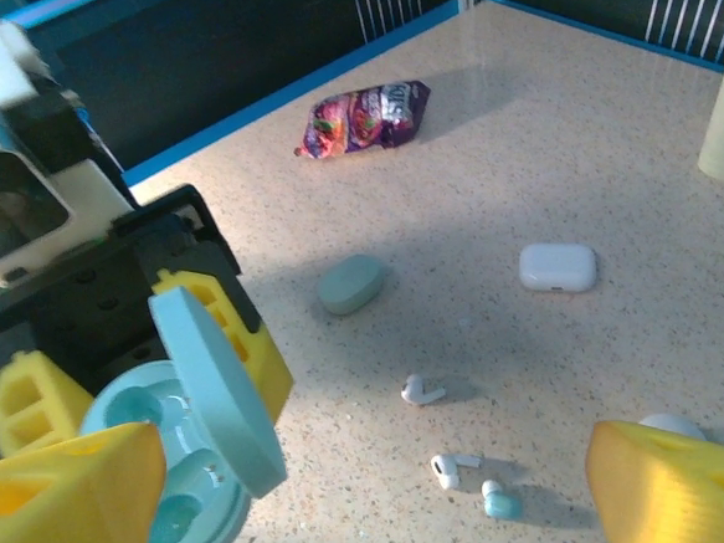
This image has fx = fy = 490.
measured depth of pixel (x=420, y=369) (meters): 0.38
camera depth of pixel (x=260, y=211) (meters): 0.56
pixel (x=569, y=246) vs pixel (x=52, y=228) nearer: pixel (x=52, y=228)
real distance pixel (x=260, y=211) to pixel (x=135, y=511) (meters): 0.49
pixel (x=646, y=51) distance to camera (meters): 0.58
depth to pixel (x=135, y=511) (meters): 0.08
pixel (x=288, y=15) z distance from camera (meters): 0.70
